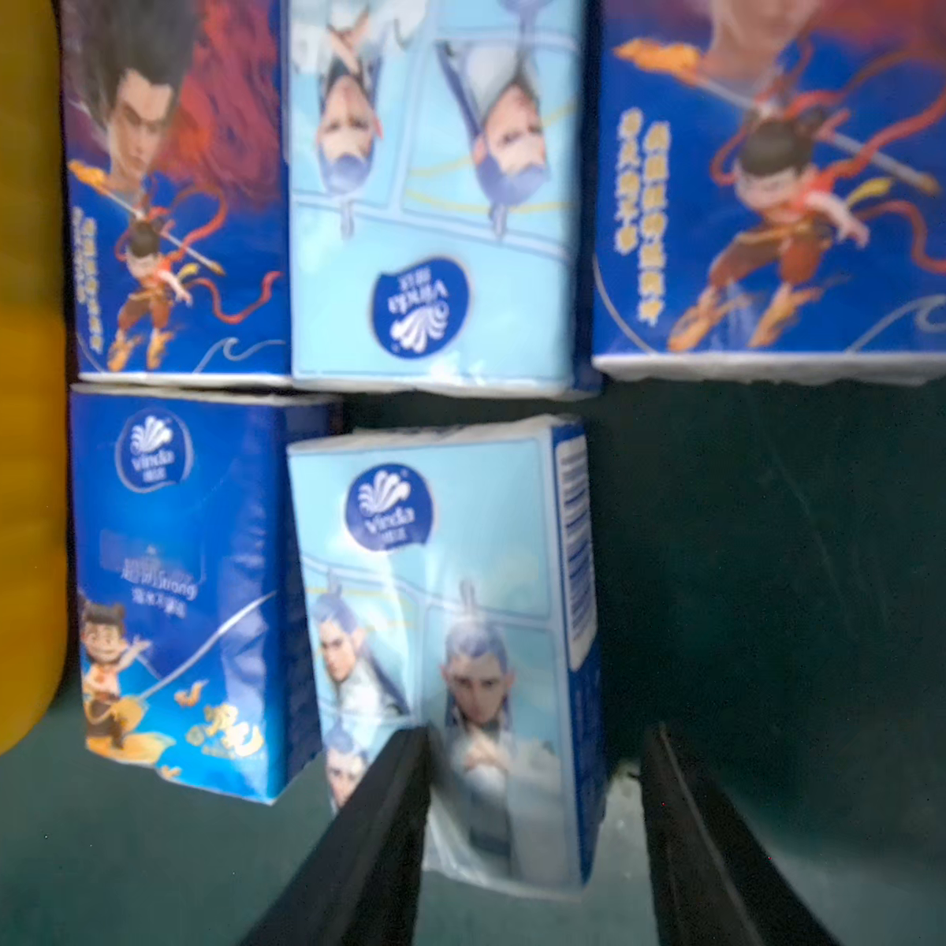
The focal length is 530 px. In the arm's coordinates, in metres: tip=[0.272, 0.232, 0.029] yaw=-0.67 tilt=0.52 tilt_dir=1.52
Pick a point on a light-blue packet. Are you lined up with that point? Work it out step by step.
Light-blue packet: at (489, 623)
Spot straight below the gripper: (516, 770)
Error right in the image ≈ -0.002 m
Error up in the image ≈ 0.028 m
Image right, in the arm's axes = (cos(yaw), sin(yaw)) = (cos(-0.67), sin(-0.67)) = (0.784, -0.621)
Image up, in the arm's axes = (-sin(yaw), cos(yaw)) = (0.621, 0.784)
Move = error right × image right + error up × image up = -0.002 × (0.784, -0.621) + 0.028 × (0.621, 0.784) = (0.016, 0.023) m
Goal = tip + move = (0.272, 0.232) + (0.016, 0.023) = (0.288, 0.255) m
Length of the move = √(0.016² + 0.023²) = 0.028 m
Lined up (within 0.02 m)? 0.028 ≥ 0.02, so no
